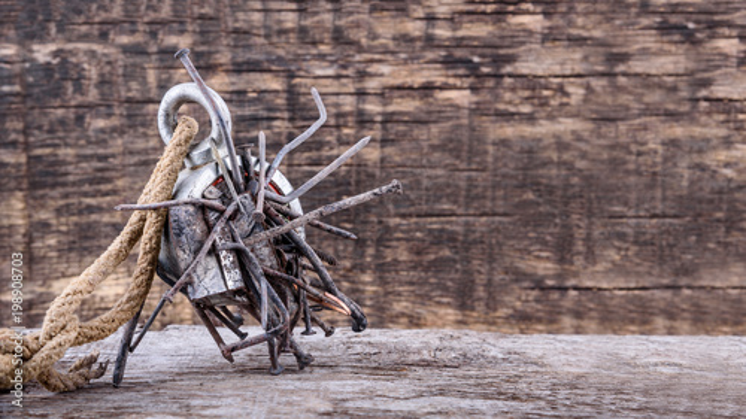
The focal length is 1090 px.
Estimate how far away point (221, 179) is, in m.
0.540
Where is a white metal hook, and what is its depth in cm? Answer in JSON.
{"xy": [173, 109], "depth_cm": 55.6}
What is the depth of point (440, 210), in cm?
73.0
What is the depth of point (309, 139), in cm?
71.7
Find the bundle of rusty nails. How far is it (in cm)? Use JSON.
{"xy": [248, 243], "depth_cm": 52.5}
